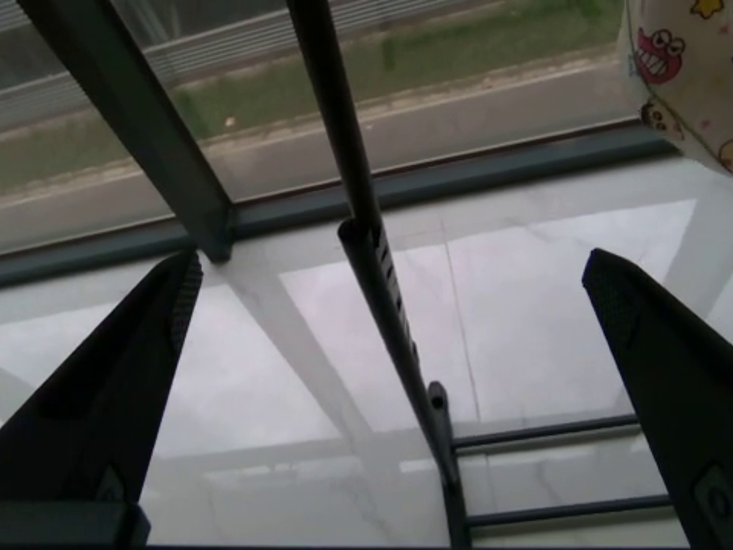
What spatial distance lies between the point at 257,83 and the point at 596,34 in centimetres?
79.4

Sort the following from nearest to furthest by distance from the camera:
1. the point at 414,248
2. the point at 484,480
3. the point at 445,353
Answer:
the point at 484,480 < the point at 445,353 < the point at 414,248

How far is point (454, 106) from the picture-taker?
1.272 m

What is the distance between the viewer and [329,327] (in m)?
1.217

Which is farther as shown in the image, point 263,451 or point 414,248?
point 414,248

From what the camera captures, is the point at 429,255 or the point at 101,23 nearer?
the point at 101,23

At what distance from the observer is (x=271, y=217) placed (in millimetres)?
1394

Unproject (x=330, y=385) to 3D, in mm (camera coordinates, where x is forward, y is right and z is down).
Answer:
(1130, -82, 254)

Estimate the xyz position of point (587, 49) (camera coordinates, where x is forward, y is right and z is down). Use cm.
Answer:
(118.1, 51.7, -52.9)

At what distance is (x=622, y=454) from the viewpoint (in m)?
0.934

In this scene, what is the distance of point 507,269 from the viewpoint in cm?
120.9

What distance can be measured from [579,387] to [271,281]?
2.572ft

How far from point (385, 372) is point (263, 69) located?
0.754 m

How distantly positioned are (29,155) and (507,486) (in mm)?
1408

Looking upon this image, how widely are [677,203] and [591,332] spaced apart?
1.377ft

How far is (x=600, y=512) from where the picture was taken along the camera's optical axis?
34.57 inches

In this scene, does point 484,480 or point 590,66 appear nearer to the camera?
point 484,480

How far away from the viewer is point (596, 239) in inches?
47.09

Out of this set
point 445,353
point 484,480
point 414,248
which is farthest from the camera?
point 414,248

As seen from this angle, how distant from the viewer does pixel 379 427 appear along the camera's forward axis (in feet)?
3.461

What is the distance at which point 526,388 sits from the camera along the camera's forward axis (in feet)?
3.404

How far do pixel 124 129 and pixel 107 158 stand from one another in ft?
1.027

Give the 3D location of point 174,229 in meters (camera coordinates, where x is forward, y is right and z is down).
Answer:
(1.432, -0.560, -0.130)
